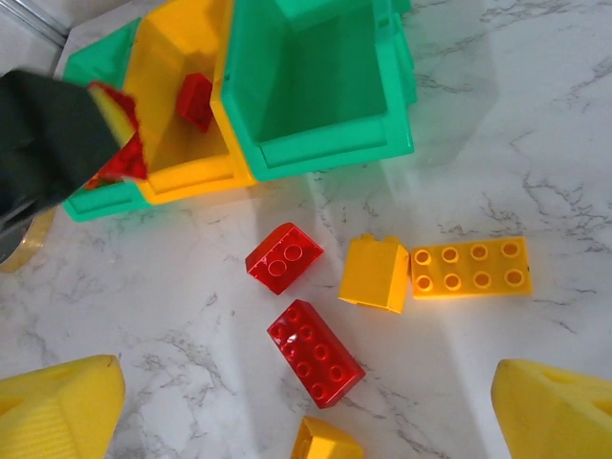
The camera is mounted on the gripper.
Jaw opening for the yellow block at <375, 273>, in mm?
roughly 39 mm
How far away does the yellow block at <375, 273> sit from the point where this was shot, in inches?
It's 8.7 in away.
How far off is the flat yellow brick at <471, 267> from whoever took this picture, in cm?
I'd estimate 21.7 cm.
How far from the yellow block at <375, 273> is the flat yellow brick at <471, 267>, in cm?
That's roughly 5.5 cm.
